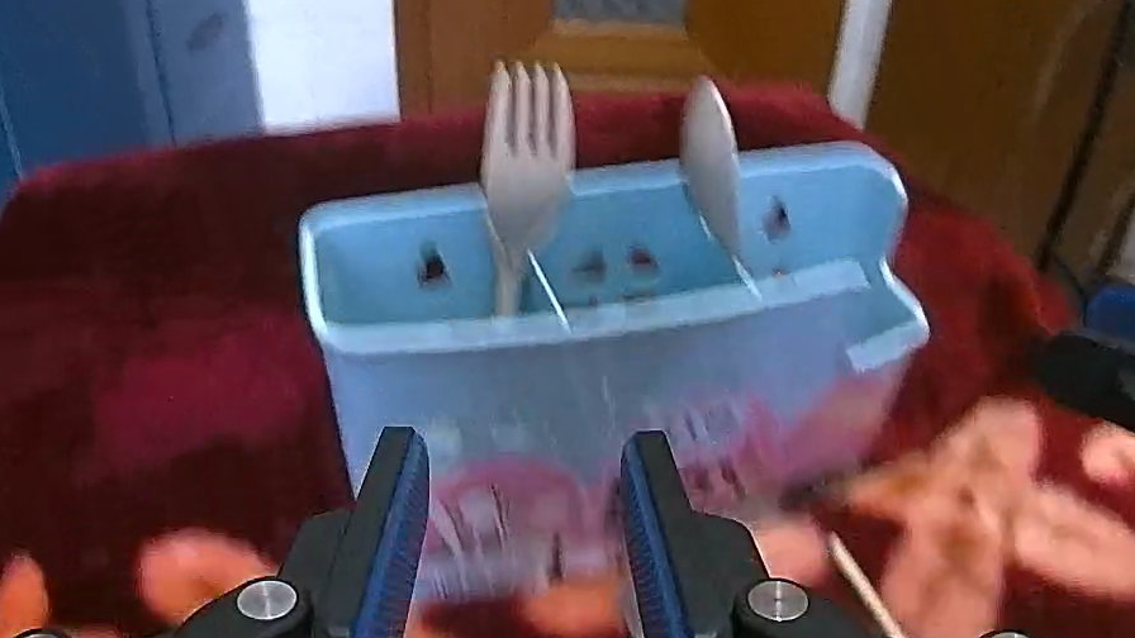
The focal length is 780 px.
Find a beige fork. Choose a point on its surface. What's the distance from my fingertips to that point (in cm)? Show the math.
Where the fingertips would meet: at (530, 453), depth ≈ 13.1 cm
Beige fork: at (531, 123), depth ≈ 22.0 cm
Ahead = object depth − fingertip depth = 22.0 − 13.1 = 8.9 cm
Right of the fingertips ≈ 0.0 cm
Down from the fingertips ≈ -7.1 cm
Distance = √(ahead² + right² + down²) = √(8.9² + 0.0² + (-7.1)²) = 11.4 cm
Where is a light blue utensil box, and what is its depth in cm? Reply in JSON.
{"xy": [770, 380], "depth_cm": 21.3}
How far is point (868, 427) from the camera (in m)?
0.254
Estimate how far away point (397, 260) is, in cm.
23.2
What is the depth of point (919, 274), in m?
0.368
